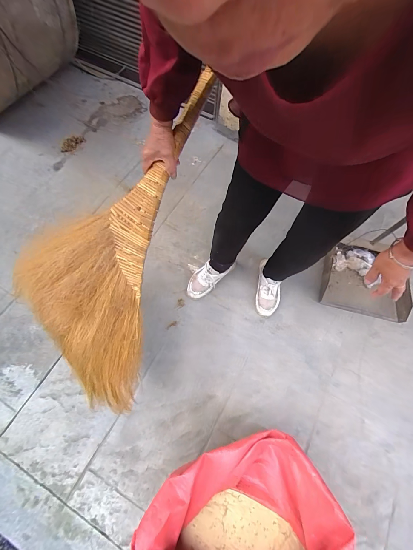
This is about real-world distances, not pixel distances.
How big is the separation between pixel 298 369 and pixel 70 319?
2.552 feet

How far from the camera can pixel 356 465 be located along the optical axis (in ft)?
2.673

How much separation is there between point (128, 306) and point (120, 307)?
0.018m

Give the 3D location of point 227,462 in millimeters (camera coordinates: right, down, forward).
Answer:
(48, 427, 578)

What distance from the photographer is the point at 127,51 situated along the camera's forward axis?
1.361 m

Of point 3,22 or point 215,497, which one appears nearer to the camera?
point 215,497

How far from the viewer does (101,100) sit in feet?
4.463

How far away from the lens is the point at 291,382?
2.996 ft

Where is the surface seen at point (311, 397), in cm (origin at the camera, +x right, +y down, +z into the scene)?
(37.0, 43.4, 90.0)

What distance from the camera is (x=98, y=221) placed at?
59.1cm

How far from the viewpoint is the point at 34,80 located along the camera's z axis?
1109 millimetres

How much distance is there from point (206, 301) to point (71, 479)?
69.8 centimetres

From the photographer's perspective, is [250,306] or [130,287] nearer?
[130,287]

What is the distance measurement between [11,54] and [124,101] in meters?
0.505

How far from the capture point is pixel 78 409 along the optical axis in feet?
2.759

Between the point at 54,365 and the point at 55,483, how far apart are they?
1.121ft

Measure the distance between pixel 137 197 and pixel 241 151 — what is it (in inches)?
10.37

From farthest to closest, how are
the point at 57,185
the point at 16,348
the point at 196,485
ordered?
1. the point at 57,185
2. the point at 16,348
3. the point at 196,485

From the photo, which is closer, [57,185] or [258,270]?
[258,270]

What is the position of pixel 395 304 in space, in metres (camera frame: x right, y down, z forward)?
(0.768, 0.122, 1.032)

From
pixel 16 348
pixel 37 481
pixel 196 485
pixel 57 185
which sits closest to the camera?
pixel 196 485

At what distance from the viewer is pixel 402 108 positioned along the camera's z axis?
204 millimetres

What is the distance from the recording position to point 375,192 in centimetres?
52.4
